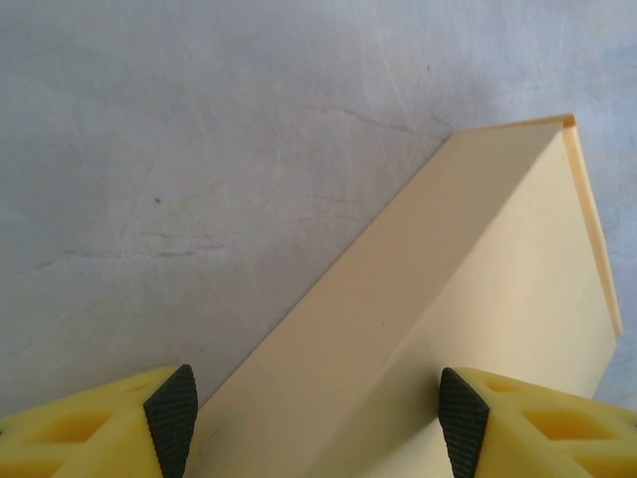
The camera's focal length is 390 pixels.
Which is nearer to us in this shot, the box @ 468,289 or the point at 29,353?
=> point at 29,353
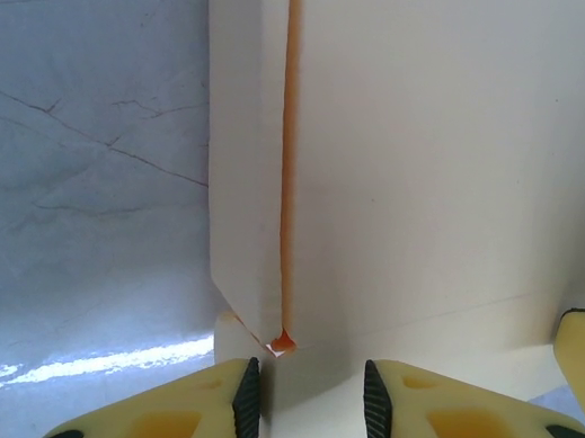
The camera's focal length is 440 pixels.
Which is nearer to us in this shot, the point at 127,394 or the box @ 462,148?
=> box @ 462,148
